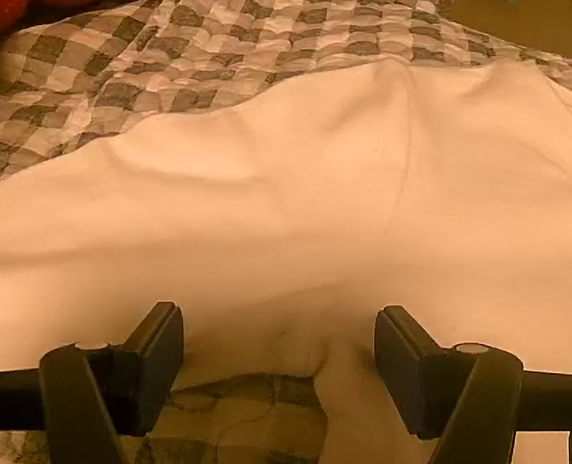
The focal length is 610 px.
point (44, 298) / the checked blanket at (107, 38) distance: 17.9 centimeters.
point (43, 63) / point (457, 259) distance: 23.7 centimeters.
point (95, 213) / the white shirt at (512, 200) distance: 15.5 centimeters.
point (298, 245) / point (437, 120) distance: 8.7 centimeters.
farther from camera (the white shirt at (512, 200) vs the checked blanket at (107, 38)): The checked blanket.
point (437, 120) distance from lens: 24.4 centimeters.
